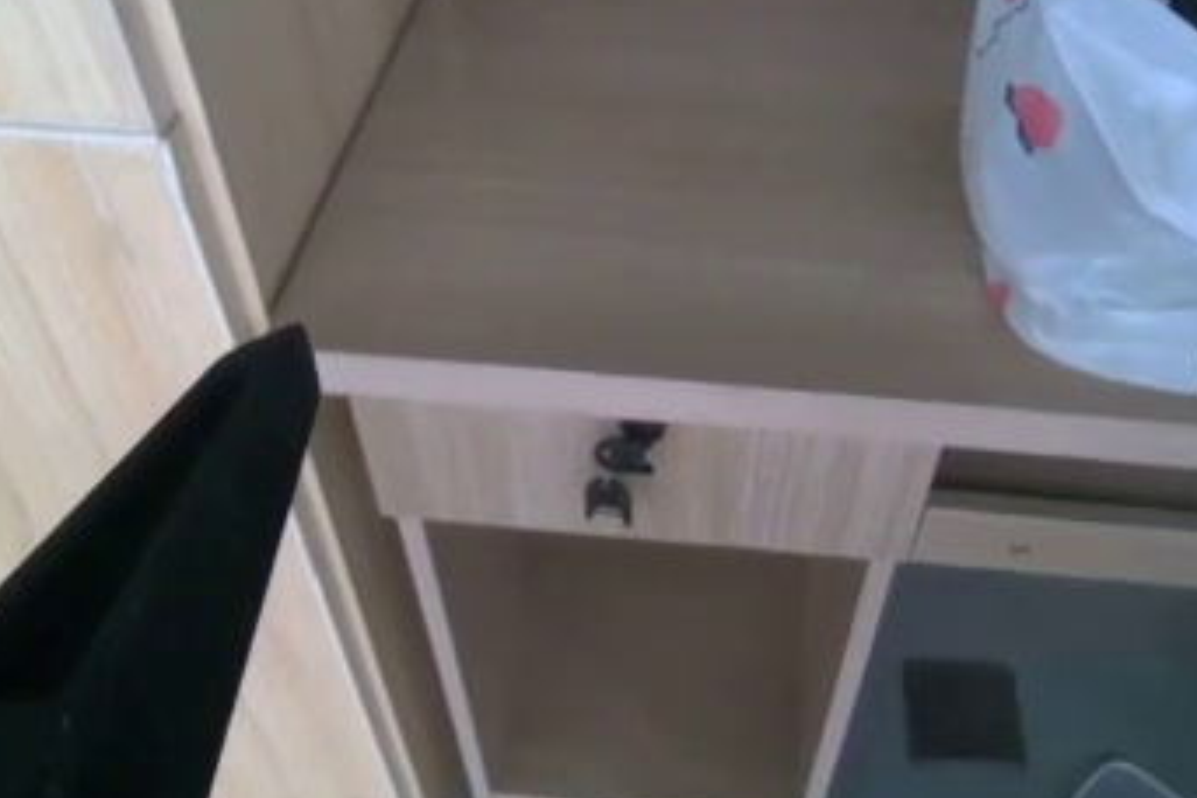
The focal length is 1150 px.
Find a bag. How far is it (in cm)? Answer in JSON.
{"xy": [1191, 176], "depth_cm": 41.1}
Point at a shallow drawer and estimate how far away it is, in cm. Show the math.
Location: (778, 491)
Edges: (368, 459), (923, 503)
Span in the image = sqrt((923 - 368)^2 + (503 - 459)^2) = 557 px
True span ≈ 28.3 cm
Depth = focal length * true span / span in the image = 1150 * 28.3 / 557 = 58.4 cm
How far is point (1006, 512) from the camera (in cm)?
59.1
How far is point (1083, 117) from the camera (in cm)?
43.2
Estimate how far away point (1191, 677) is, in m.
1.15
